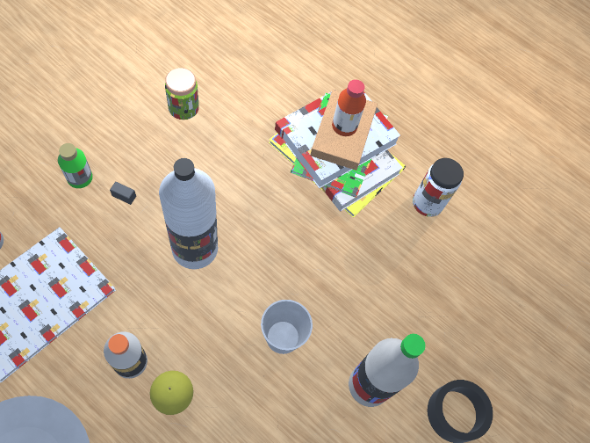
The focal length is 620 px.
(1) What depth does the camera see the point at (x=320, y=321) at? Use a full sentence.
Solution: The image puts the point at (x=320, y=321) at a depth of 45.4 in.
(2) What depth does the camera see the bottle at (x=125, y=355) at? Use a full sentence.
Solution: The image puts the bottle at (x=125, y=355) at a depth of 38.8 in.
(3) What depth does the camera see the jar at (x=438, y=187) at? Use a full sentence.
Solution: The image puts the jar at (x=438, y=187) at a depth of 45.7 in.
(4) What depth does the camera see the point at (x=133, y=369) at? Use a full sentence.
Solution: The image puts the point at (x=133, y=369) at a depth of 40.5 in.
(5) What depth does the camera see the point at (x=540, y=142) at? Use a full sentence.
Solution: The image puts the point at (x=540, y=142) at a depth of 53.9 in.
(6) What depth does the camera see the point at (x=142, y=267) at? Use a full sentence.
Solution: The image puts the point at (x=142, y=267) at a depth of 45.8 in.
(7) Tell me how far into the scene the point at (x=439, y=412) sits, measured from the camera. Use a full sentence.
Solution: The point at (x=439, y=412) is at a depth of 41.6 in.
